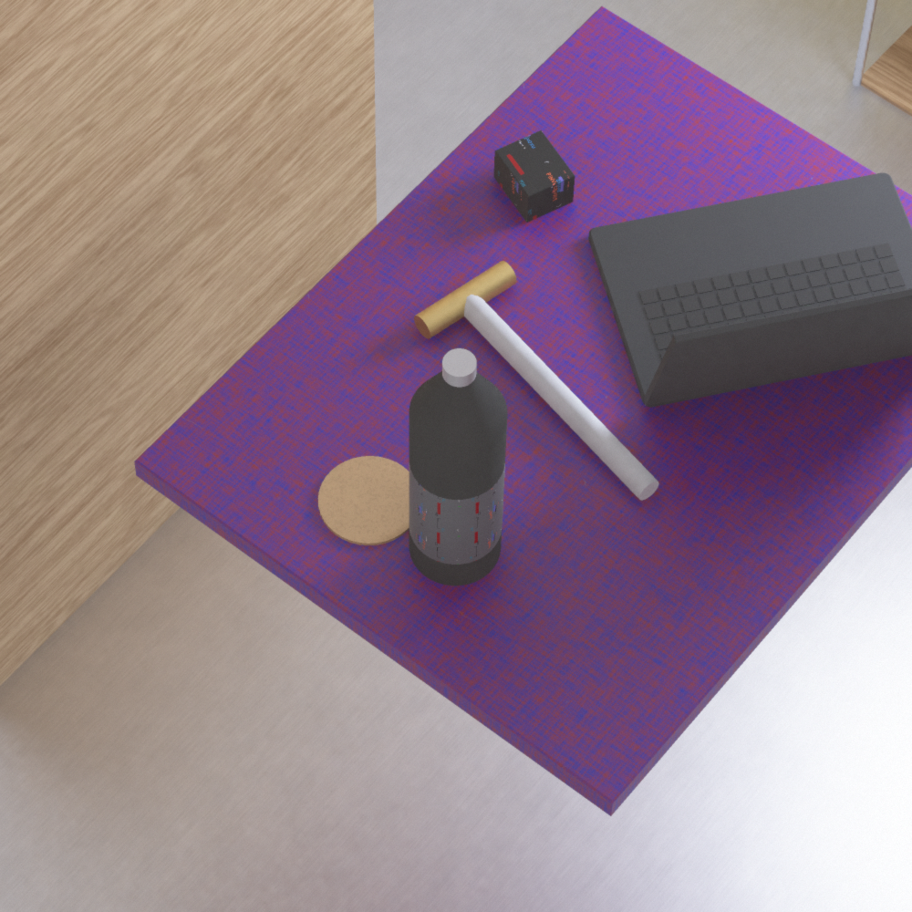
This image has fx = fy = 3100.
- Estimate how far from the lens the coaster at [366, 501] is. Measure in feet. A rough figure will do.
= 10
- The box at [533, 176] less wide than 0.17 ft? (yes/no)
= no
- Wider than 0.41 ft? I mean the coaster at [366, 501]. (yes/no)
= no
